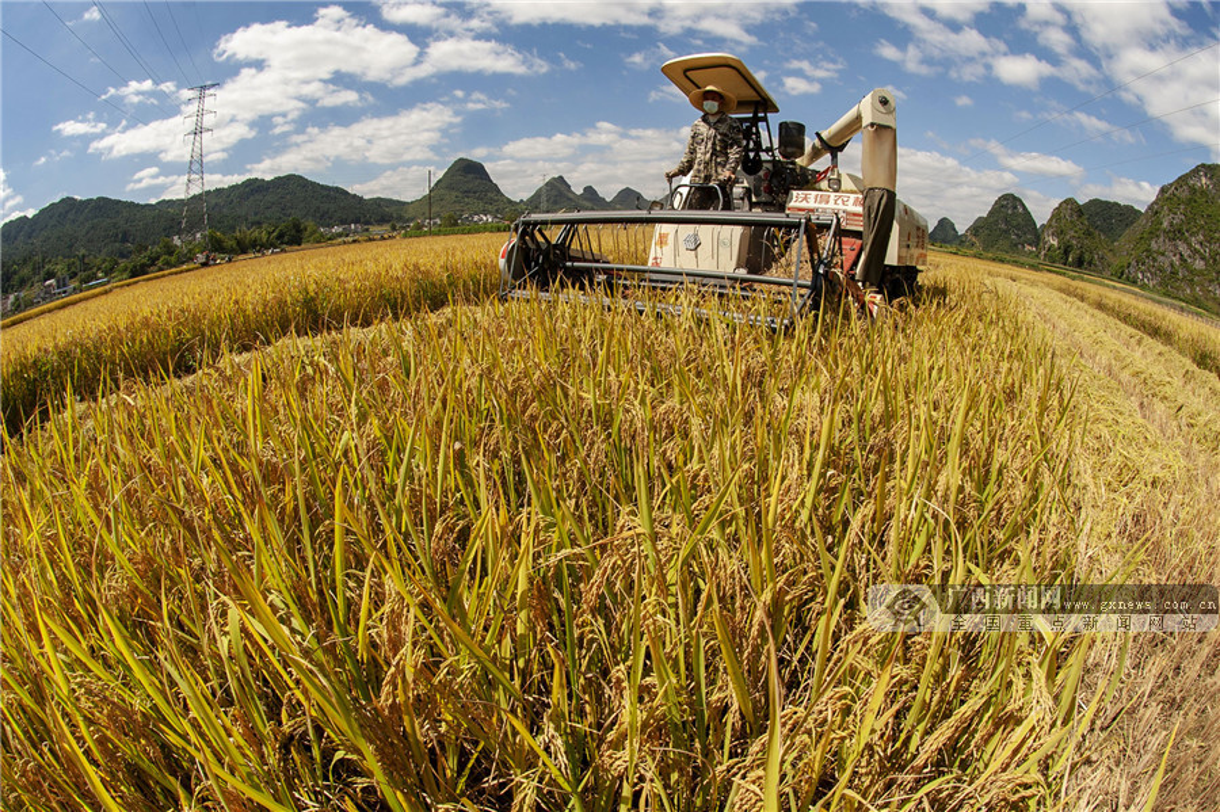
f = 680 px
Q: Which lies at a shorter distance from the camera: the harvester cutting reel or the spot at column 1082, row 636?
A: spot at column 1082, row 636
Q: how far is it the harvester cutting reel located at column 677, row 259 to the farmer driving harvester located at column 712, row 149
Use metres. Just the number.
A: 0.89
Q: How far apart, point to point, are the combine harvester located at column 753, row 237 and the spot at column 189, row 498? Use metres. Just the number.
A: 3.44
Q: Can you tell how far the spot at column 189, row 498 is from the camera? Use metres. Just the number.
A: 1.87
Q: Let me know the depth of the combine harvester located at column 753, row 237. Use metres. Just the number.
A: 4.30
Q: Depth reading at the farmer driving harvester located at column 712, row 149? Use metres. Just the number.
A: 4.63
